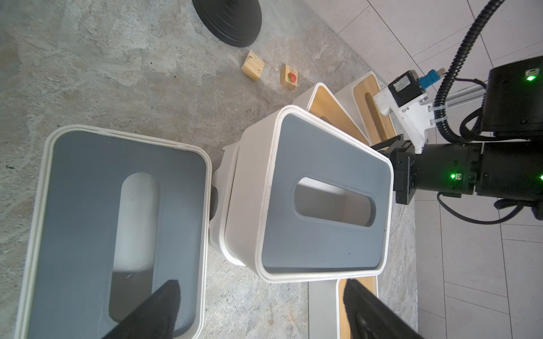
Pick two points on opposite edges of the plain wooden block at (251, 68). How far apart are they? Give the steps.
Actual span ~ 3.3 cm
Endpoints: (248, 76), (258, 57)
Span in the image = sqrt((258 - 248)**2 + (76 - 57)**2) = 21 px
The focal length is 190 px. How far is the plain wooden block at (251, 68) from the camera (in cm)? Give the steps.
Depth = focal length * actual span / span in the image = 190 * 3.3 / 21 = 29.9 cm
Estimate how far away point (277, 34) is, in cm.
34.8
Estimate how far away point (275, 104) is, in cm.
32.9
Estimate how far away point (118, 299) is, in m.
0.161
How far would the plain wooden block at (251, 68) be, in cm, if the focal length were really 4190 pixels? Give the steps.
Depth = focal length * actual span / span in the image = 4190 * 3.3 / 21 = 658.4 cm
